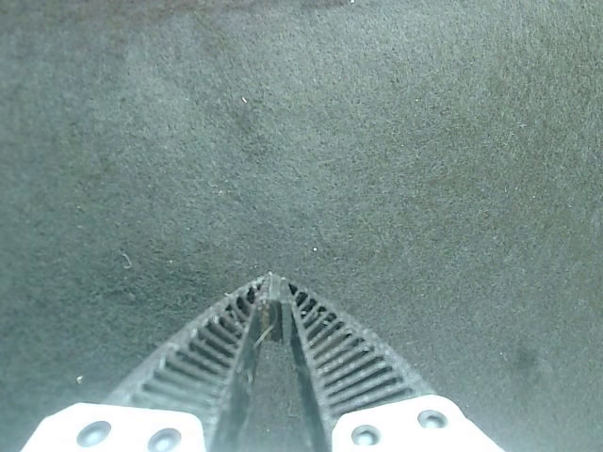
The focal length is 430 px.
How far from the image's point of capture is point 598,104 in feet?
0.72

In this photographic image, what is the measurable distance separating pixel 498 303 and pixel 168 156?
144 mm

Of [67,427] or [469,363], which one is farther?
[469,363]

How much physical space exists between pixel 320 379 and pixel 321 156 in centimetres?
9.9

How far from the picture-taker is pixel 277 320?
0.12 meters

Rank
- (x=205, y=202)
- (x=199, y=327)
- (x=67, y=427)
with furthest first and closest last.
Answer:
(x=205, y=202)
(x=199, y=327)
(x=67, y=427)

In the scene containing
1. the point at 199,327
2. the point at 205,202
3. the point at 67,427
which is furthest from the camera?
the point at 205,202

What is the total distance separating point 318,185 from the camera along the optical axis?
0.17 m

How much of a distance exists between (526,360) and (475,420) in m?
0.03

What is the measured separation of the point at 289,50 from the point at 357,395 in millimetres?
138

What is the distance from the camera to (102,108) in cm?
15.0

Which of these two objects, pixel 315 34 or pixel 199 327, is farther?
pixel 315 34

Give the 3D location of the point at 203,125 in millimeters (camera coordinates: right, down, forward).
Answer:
(-35, -35, 159)

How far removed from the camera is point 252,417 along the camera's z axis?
0.14m

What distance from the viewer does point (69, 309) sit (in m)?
0.14

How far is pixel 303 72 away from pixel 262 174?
48mm

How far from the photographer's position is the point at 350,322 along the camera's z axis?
10.6 cm

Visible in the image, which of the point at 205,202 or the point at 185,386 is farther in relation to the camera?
the point at 205,202

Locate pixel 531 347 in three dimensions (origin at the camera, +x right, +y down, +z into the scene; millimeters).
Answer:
(97, 53, 178)

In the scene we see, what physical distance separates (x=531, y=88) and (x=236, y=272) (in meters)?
0.17

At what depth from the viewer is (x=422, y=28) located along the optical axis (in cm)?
19.7

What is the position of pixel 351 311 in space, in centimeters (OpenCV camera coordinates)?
(2.1, 3.4, 15.9)

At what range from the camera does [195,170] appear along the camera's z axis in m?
0.15
